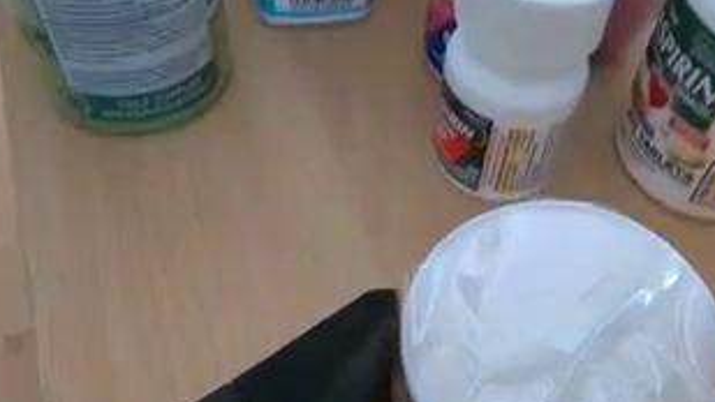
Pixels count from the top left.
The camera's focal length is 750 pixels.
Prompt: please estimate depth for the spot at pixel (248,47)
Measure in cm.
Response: 22.4

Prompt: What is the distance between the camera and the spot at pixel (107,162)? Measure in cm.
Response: 19.9

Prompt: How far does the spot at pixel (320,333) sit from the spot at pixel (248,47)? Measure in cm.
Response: 15.0

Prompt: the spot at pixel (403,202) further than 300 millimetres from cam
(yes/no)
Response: No.

